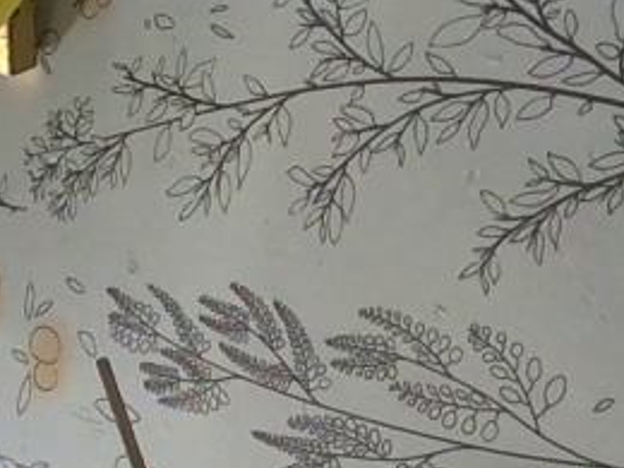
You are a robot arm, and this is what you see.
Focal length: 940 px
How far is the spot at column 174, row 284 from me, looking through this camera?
About 175 mm.
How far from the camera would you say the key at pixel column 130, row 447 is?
Its depth is about 175 mm.
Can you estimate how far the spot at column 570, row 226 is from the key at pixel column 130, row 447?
They're about 89 mm apart.
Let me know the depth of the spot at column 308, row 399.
Depth: 160 mm.
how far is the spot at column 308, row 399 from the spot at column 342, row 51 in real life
Roughly 59 mm in a straight line.
